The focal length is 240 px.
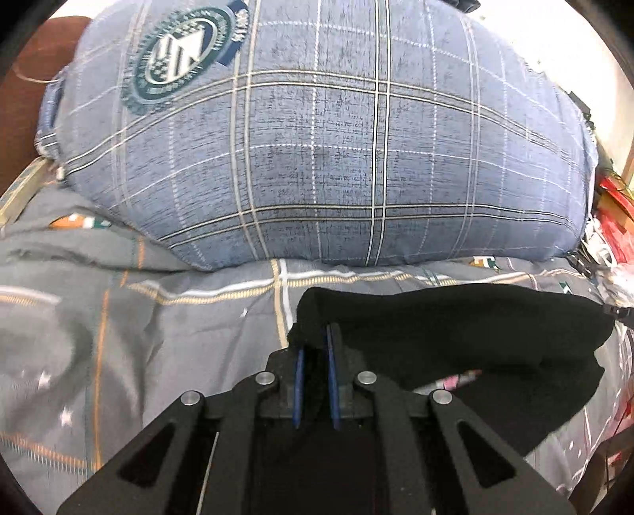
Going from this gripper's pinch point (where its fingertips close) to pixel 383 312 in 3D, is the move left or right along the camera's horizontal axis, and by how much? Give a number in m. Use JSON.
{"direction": "right", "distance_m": 0.045}

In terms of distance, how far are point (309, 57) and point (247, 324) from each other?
0.322 m

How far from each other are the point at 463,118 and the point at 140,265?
1.592 feet

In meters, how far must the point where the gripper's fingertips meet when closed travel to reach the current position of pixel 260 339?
0.140

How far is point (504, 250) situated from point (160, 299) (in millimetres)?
611

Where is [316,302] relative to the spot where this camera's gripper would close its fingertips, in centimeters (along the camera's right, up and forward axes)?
(0.1, 1.2, 1.7)

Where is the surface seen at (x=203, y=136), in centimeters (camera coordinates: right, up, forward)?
(-13.1, 15.1, 23.6)

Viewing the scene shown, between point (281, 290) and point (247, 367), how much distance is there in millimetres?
106

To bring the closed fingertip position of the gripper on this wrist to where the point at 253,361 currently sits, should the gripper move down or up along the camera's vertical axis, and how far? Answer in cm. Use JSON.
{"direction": "down", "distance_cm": 6.3}

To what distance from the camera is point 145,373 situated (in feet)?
0.661

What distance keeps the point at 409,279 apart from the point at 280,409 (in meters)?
0.308

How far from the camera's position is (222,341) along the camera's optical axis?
24.2cm

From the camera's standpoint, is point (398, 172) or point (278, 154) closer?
point (278, 154)

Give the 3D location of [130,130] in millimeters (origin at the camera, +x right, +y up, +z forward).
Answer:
(-235, 172, 208)

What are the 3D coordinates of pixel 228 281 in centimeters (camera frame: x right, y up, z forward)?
(-11.4, -2.0, 30.6)

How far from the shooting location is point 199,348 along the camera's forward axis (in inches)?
9.16

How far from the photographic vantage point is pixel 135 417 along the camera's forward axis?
0.163 meters

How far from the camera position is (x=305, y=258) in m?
0.350

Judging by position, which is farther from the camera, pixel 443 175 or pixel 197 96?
pixel 443 175

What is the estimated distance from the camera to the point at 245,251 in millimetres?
326

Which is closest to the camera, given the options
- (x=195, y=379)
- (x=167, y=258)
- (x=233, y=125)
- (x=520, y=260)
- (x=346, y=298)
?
(x=346, y=298)

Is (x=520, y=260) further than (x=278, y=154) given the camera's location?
Yes

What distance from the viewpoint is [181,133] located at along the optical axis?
0.748ft

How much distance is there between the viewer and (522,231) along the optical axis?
37.4 centimetres

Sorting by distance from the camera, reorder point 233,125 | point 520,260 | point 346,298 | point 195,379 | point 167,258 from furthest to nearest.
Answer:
point 520,260
point 167,258
point 233,125
point 195,379
point 346,298

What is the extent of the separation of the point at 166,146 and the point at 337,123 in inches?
8.26

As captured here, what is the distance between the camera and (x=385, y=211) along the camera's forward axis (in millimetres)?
319
